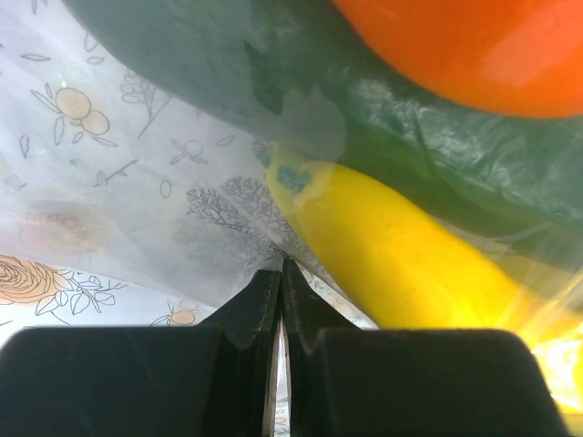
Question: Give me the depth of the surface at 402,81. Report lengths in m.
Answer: 0.105 meters

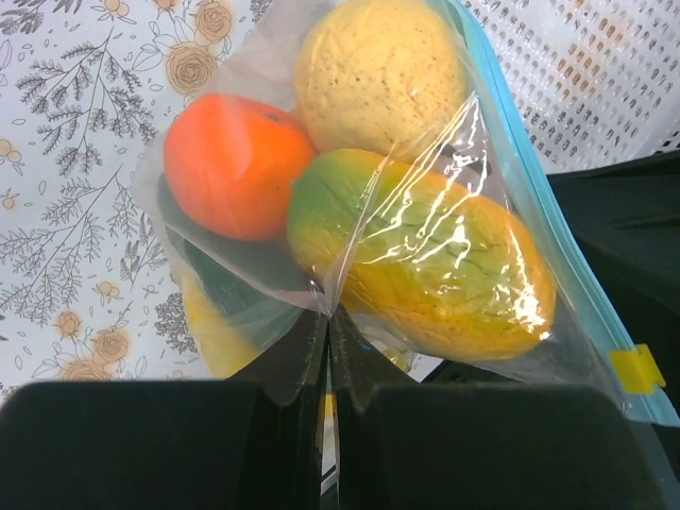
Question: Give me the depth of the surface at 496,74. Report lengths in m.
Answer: 0.157 meters

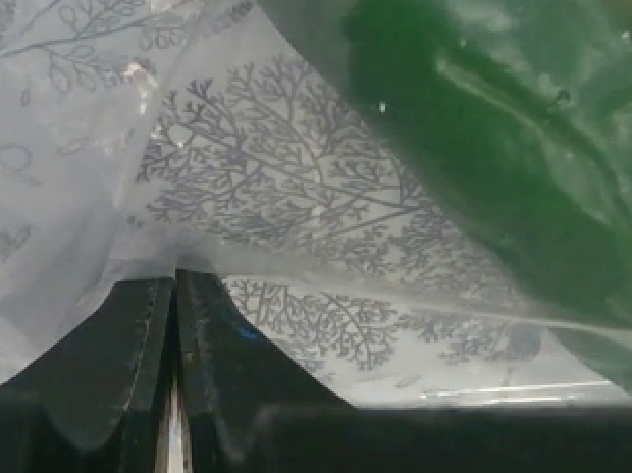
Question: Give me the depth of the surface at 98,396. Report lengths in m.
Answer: 0.078 meters

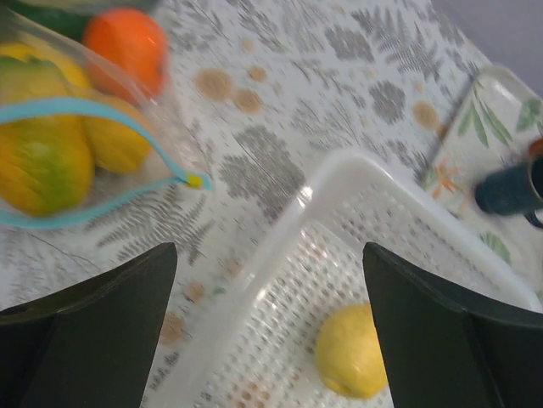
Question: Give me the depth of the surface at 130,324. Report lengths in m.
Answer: 0.101 meters

